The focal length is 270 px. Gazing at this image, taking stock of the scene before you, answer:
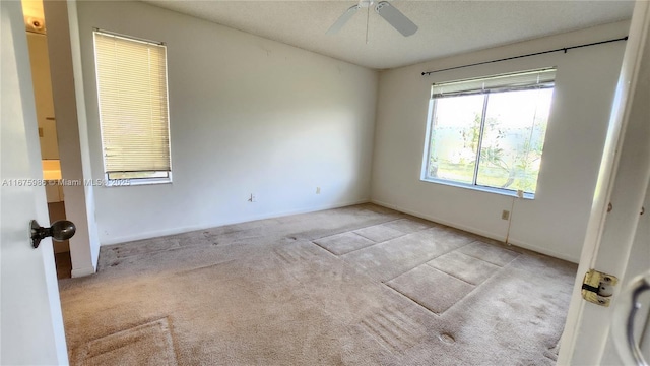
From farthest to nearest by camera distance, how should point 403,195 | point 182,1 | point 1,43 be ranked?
point 403,195
point 182,1
point 1,43

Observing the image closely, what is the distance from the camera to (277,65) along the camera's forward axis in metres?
3.74

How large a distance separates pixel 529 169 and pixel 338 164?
2.72 meters

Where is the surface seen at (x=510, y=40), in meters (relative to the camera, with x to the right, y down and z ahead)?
(2.22, -1.71, 3.20)

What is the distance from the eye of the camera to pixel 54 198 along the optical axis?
2.32 metres

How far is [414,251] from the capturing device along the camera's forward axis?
3070 millimetres

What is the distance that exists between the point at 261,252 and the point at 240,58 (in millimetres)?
2429

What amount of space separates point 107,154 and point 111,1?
1.48m

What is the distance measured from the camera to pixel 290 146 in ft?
13.4

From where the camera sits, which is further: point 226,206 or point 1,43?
point 226,206

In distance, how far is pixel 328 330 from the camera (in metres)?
1.77

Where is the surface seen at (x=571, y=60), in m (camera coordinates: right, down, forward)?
(2.68, -1.33, 2.91)

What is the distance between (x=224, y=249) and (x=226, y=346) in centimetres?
140

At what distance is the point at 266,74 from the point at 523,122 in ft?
11.1

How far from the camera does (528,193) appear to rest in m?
3.35

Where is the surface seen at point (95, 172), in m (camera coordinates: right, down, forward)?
(-2.34, -0.11, 2.73)

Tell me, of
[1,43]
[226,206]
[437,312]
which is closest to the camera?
[1,43]

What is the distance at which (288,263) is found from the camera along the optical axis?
8.70 ft

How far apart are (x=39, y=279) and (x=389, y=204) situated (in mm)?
4711

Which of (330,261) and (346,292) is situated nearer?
(346,292)

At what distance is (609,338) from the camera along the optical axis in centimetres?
45

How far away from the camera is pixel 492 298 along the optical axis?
2219mm

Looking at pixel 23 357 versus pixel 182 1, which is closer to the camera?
pixel 23 357
